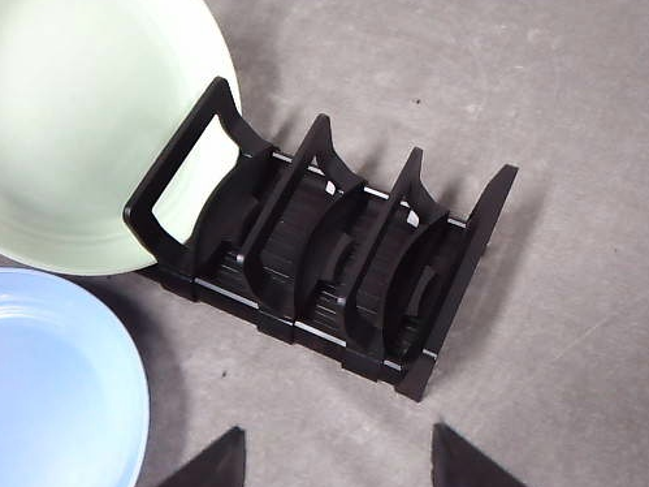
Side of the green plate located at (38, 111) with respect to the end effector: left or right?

left

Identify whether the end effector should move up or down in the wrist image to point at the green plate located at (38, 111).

up

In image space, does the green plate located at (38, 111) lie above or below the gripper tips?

above

